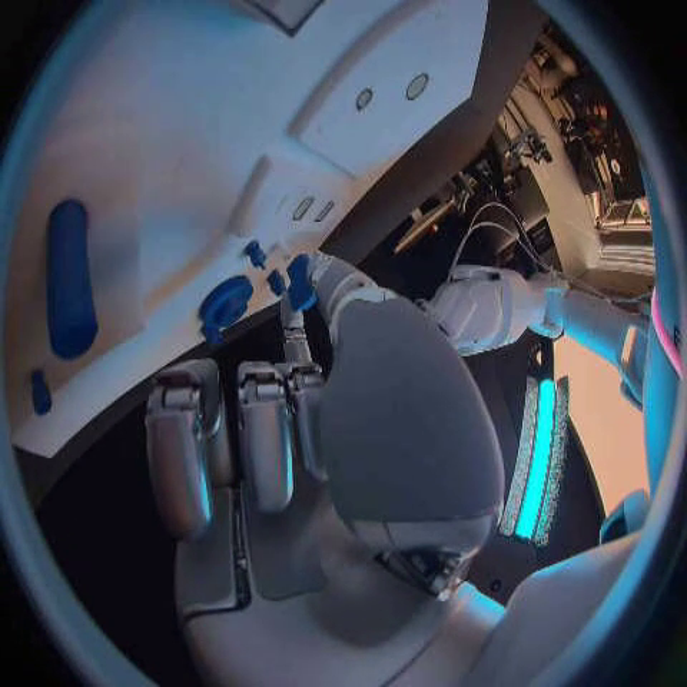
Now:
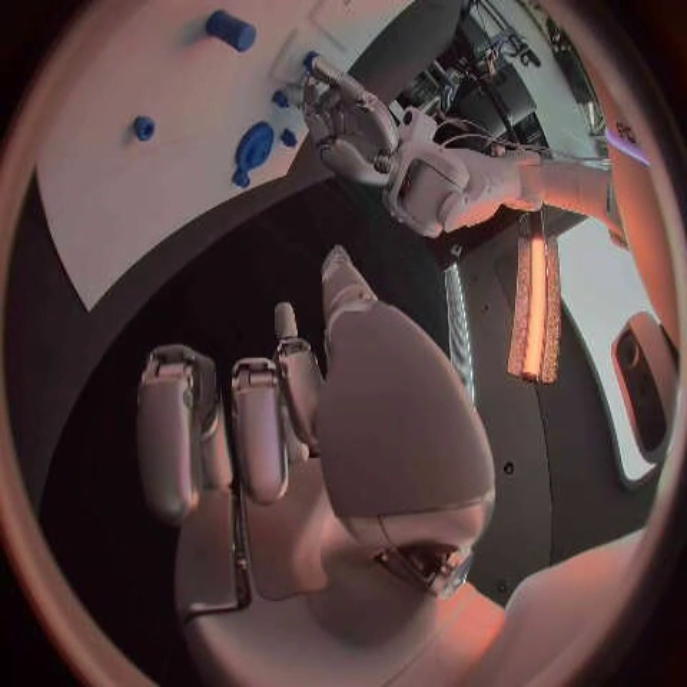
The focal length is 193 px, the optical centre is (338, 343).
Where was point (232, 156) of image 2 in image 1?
[196, 314]
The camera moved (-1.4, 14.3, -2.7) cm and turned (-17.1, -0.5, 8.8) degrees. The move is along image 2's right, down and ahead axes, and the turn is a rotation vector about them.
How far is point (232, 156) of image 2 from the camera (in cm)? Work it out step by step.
Match in image 1: (196, 314)
Lens distortion: too large to triangulate
Depth ≈ 18.0 cm
